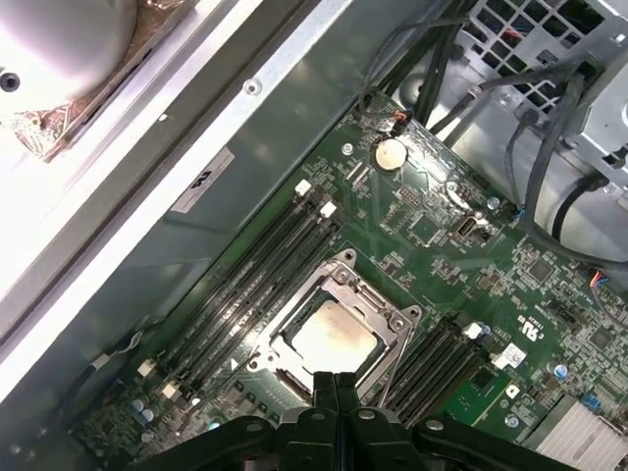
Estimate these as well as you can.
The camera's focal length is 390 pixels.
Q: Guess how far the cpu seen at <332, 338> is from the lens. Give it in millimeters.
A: 244 millimeters
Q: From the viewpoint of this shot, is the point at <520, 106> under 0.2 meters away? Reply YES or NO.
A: NO
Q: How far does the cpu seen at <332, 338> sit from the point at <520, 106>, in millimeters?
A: 202 millimeters
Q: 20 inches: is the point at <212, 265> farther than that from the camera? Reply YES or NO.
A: NO
